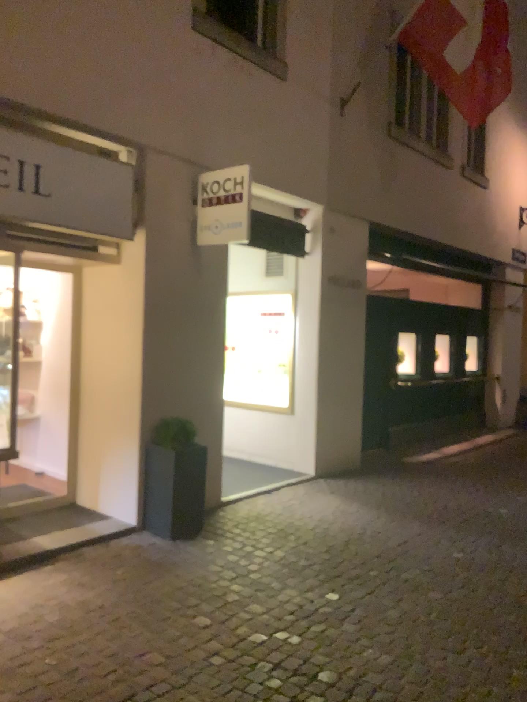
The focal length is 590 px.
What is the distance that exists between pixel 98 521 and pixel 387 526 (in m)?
2.37

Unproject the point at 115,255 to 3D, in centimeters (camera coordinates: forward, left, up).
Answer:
(484, 120, 72)

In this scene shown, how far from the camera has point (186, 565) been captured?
4152mm

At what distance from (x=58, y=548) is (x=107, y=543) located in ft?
1.26

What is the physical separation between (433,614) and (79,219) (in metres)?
3.54

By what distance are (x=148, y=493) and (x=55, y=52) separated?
333 centimetres

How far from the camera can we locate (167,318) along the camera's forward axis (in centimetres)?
493

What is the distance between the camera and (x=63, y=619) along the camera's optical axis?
334 centimetres

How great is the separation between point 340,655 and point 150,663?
0.95m

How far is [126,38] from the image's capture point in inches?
178

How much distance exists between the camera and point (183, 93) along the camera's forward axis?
16.2 feet

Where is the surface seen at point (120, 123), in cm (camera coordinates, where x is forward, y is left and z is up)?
(454, 109, 169)

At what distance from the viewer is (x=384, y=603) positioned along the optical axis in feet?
11.9

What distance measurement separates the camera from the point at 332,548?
14.8 ft

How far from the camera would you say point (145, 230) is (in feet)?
15.7

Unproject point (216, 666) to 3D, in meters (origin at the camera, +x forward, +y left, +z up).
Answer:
(2.90, 0.22, -1.59)

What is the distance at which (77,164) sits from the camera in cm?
429

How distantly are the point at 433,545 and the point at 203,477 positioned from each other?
1.91 m
